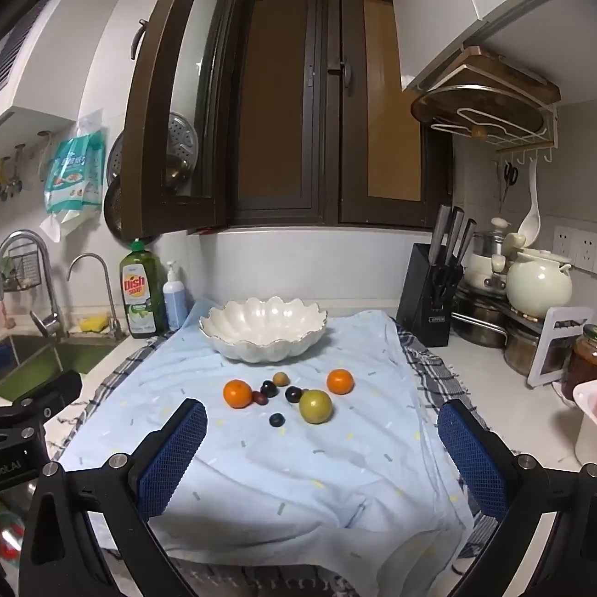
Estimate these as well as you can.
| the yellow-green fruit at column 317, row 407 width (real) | 4.7 centimetres |
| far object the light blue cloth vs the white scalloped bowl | the white scalloped bowl |
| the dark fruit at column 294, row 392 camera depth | 43.0 centimetres |
